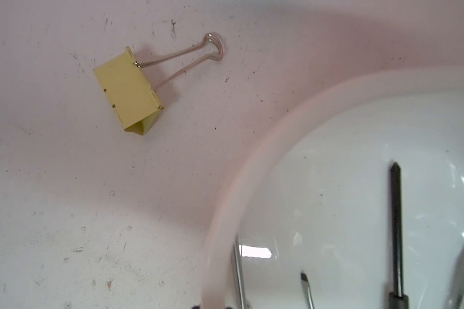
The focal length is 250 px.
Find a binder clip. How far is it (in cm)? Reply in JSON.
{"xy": [133, 98], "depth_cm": 17.7}
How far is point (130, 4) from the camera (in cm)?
21.2
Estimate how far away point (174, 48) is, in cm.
20.4
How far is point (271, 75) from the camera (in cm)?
19.6
